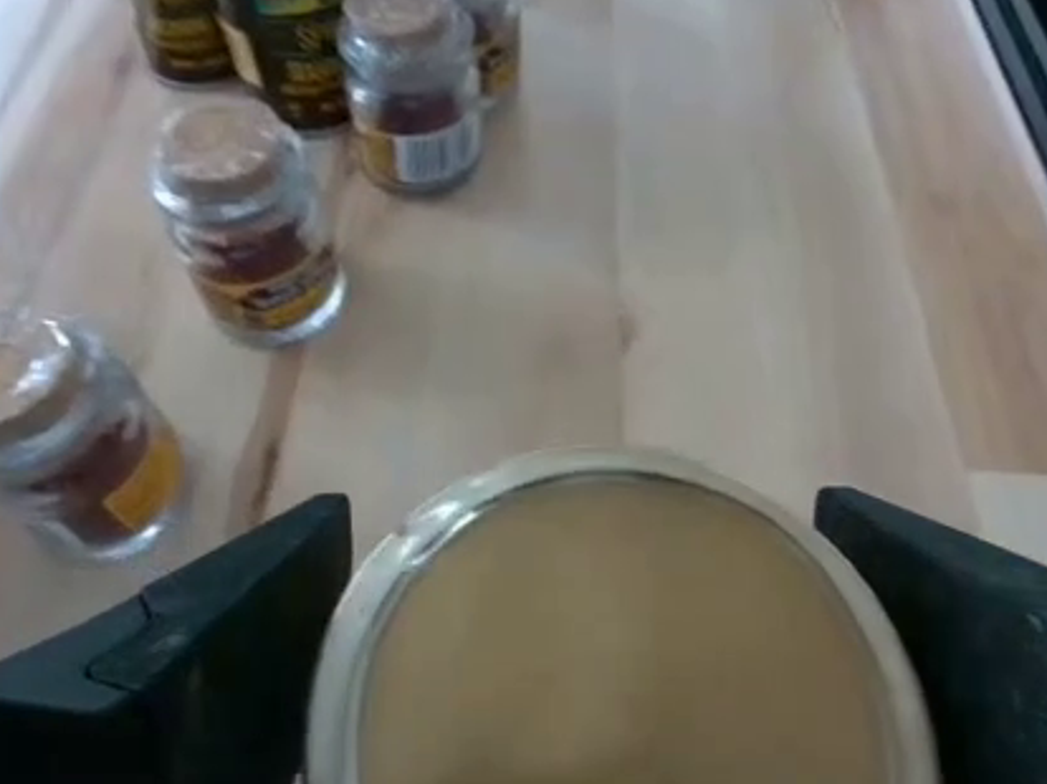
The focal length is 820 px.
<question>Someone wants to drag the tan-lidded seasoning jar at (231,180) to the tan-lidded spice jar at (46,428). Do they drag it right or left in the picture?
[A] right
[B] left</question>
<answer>[B]</answer>
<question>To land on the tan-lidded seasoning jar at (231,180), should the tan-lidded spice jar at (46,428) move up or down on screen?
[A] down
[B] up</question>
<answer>[B]</answer>
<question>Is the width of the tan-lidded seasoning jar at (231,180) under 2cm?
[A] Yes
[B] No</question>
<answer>[B]</answer>
